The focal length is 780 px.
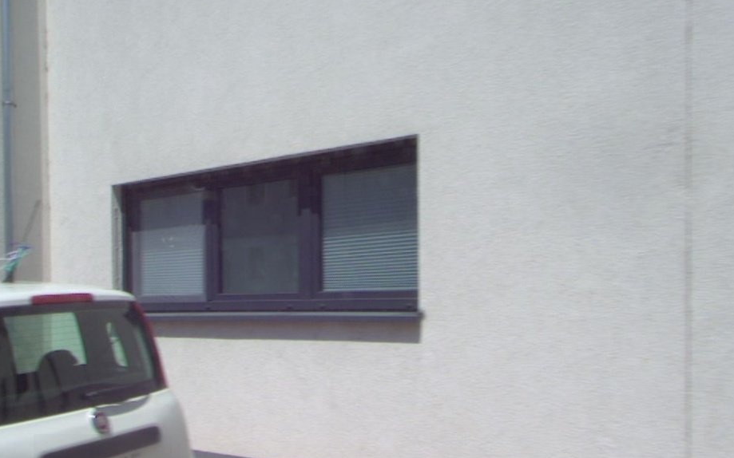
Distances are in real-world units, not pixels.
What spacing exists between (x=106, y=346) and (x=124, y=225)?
304cm

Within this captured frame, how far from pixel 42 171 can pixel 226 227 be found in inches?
82.8

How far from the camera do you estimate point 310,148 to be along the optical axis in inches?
213

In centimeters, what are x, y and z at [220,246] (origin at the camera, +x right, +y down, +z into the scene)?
(-115, 13, 605)

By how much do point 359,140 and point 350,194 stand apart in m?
0.45

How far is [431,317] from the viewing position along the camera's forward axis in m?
4.83

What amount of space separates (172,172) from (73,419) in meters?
3.57

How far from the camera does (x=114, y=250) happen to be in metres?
6.53

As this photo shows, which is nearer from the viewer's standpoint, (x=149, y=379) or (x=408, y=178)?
(x=149, y=379)

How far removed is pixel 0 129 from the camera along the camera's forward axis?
6.63 meters

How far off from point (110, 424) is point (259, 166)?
312cm

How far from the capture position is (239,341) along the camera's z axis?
18.6ft

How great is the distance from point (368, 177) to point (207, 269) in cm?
155

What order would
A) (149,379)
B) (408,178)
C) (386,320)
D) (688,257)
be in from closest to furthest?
(149,379) < (688,257) < (386,320) < (408,178)

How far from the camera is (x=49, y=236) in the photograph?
6978mm

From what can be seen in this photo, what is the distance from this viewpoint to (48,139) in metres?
7.06

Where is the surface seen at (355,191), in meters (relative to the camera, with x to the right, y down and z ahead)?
(-0.10, -0.25, 5.50)

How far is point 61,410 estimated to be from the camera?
8.96ft

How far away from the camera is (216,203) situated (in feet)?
20.2

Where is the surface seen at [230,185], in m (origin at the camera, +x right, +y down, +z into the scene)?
(-1.07, -0.33, 6.05)

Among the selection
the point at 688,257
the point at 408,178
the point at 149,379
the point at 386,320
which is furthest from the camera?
the point at 408,178
